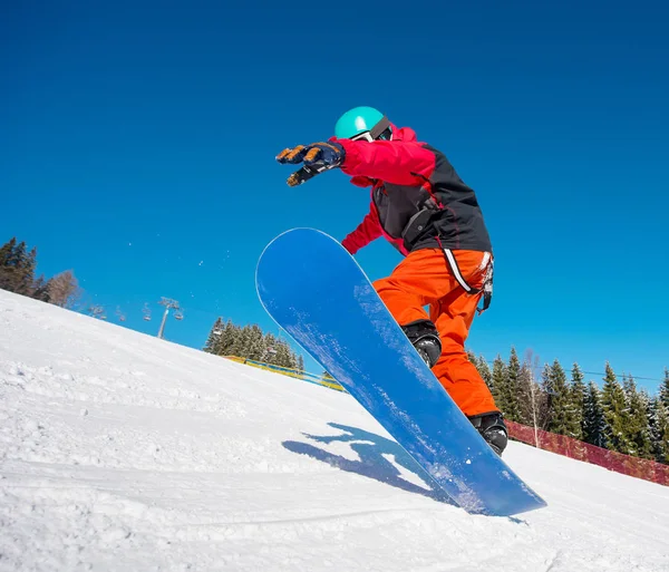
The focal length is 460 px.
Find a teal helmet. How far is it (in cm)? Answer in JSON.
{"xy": [362, 125], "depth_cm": 212.7}
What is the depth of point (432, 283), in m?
1.962
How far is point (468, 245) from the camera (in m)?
2.030
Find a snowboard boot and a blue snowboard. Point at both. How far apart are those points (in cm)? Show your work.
Snowboard boot: pixel (425, 340), depth ≈ 177.7 cm
Blue snowboard: pixel (383, 367), depth ≈ 173.2 cm
Difference in the image plane ≈ 19.4 cm
Depth difference = 177.7 - 173.2 = 4.5 cm
Straight-line distance = sqrt(difference in the image plane^2 + depth difference^2) = sqrt(19.4^2 + 4.5^2) = 19.9 cm
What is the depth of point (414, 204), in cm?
208.3
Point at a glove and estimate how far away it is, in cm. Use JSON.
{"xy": [314, 155], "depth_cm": 159.2}
